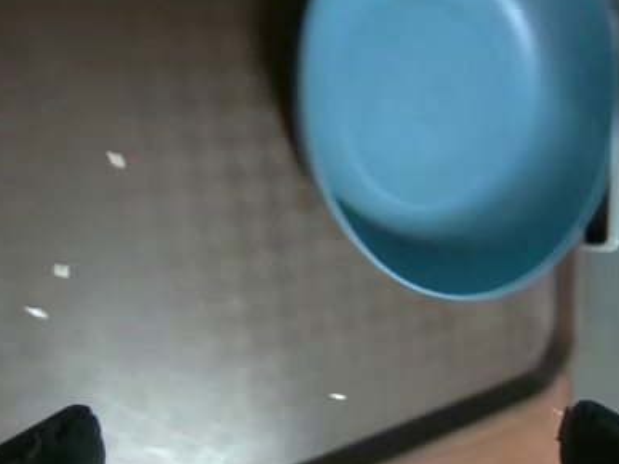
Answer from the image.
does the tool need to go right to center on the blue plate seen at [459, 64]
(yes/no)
yes

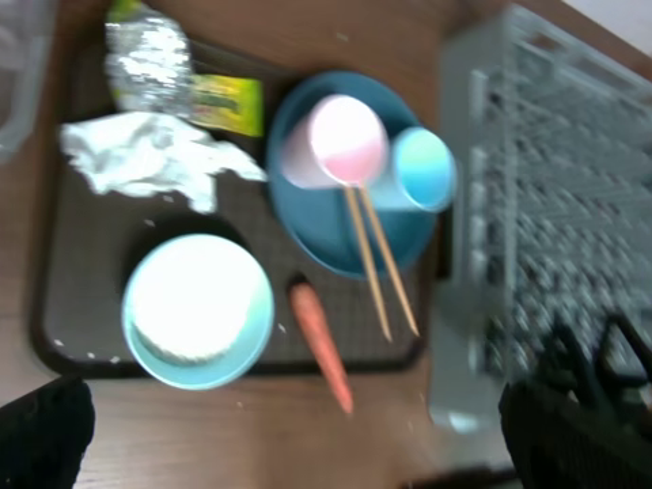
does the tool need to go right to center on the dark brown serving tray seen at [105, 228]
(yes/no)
no

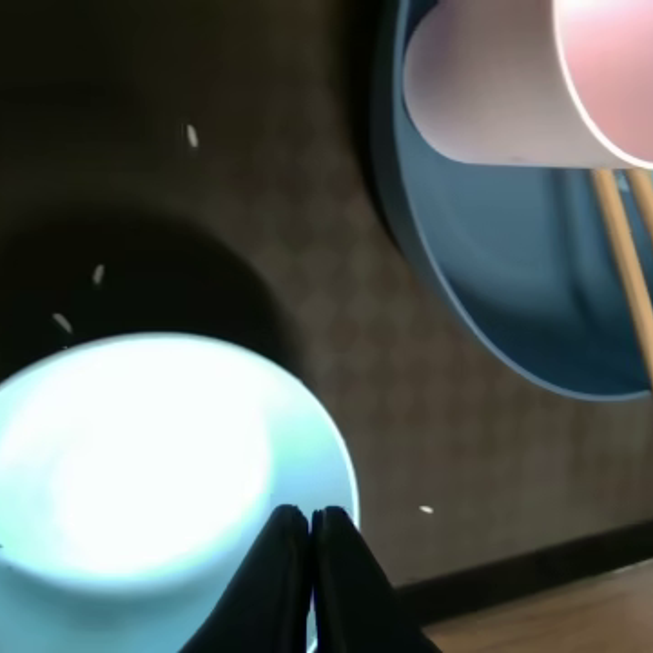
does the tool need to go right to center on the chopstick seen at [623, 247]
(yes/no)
yes

